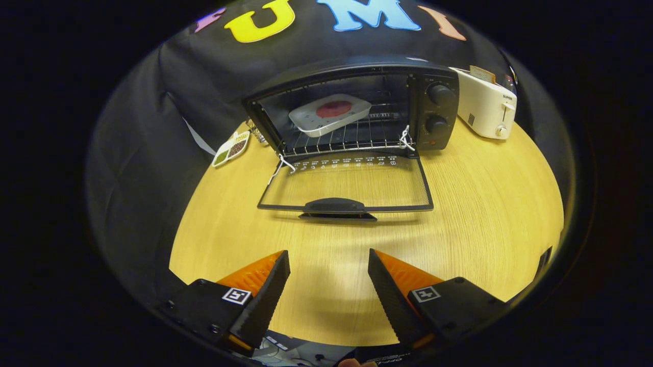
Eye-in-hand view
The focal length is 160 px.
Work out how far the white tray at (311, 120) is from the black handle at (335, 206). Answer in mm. 227 millimetres
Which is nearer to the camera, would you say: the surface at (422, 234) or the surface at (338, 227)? the surface at (422, 234)
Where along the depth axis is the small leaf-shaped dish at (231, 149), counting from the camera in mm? 500 millimetres
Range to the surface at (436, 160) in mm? 271 millimetres
